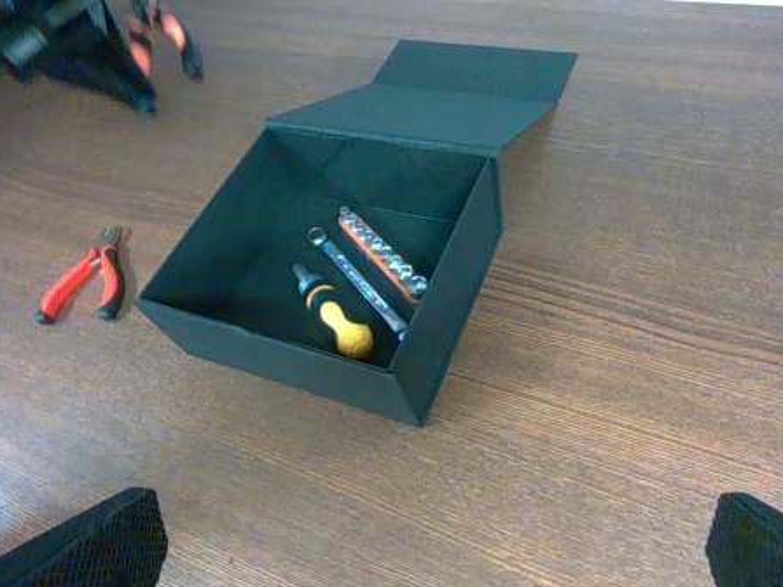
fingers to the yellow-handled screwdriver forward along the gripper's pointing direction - 32.1 cm
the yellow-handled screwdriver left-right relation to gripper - left
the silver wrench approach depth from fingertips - 40.0 cm
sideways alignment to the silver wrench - left 10.3 cm
